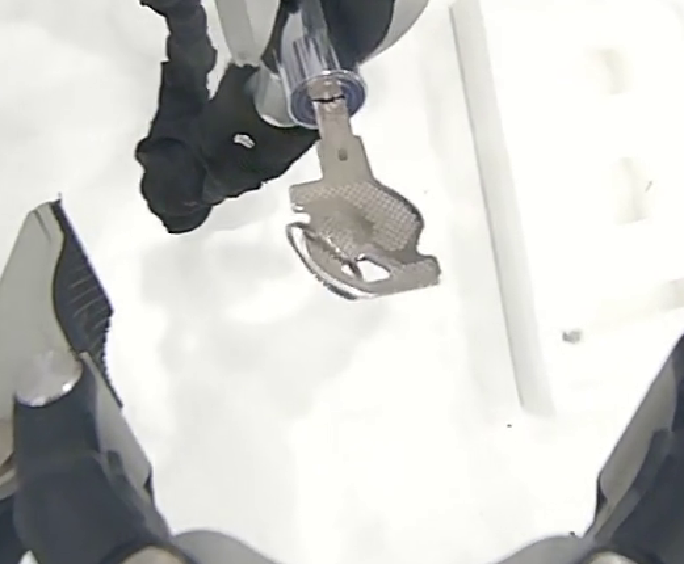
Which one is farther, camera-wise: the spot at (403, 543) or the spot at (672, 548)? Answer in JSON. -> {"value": "spot at (403, 543)"}
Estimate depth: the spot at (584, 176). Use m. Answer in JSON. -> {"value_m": 0.435}
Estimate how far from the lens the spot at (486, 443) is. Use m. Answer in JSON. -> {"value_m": 0.457}
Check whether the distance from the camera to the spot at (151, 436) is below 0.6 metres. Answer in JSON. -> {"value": true}
